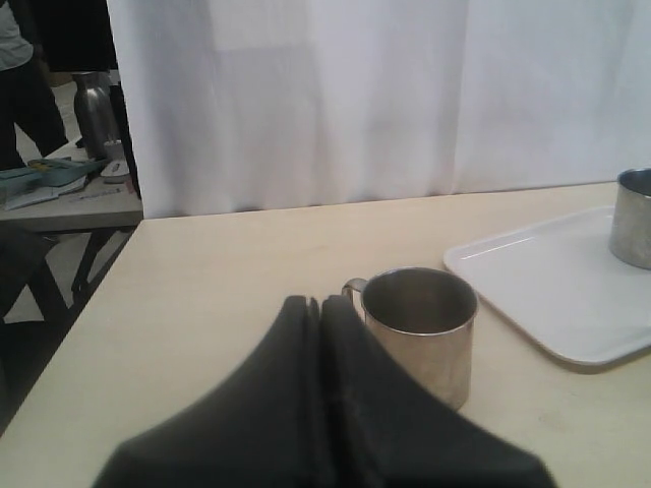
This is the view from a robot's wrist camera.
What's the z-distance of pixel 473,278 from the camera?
around 50.2 centimeters
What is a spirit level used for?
A spirit level is used to check whether a surface is perfectly horizontal or vertical.
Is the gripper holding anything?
No, the gripper does not appear to be holding anything.
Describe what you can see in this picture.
A dark gripper reaches over a pale table with a shiny metal mug, a flat tray and another metal cup, with a light screen behind them and part of a person in the background.
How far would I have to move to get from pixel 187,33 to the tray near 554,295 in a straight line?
around 47.7 centimeters
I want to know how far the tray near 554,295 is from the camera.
around 47.0 centimeters
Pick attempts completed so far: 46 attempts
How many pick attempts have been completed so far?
46 pick attempts have been completed so far.
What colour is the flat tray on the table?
The tray is white.
